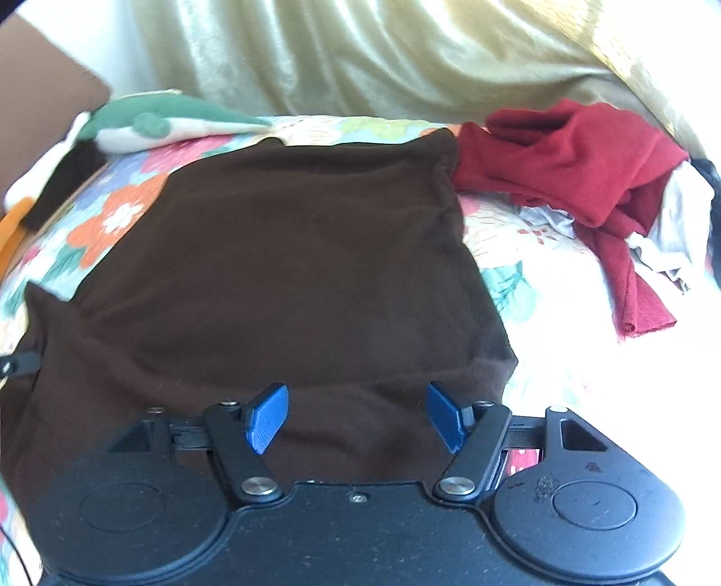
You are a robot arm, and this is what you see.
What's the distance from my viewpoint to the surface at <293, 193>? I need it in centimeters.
31.9
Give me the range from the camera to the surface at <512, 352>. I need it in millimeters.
202
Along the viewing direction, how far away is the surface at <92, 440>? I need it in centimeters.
16.8
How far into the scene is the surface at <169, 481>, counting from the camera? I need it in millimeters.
53
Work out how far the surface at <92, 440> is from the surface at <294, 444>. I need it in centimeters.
15.1
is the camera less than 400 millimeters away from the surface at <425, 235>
Yes
